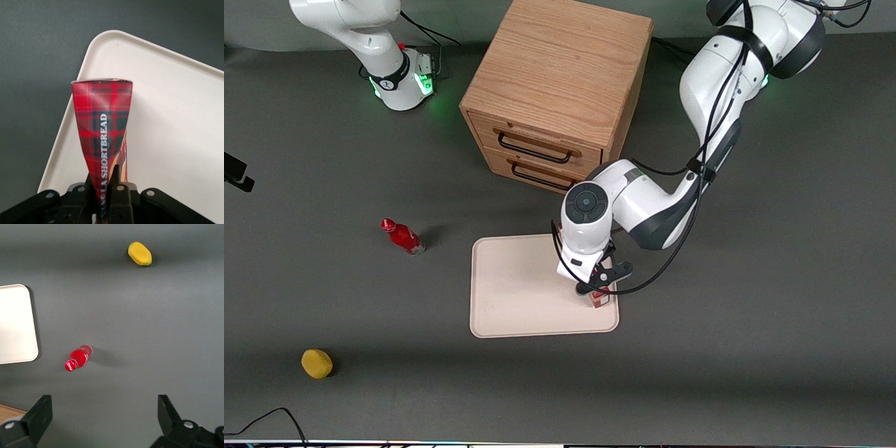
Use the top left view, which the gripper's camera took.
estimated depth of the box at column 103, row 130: 109 millimeters.
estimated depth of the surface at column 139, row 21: 230 millimeters.
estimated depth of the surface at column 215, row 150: 238 millimeters.
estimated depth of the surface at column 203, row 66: 227 millimeters.
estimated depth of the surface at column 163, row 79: 234 millimeters.
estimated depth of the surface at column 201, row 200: 243 millimeters.
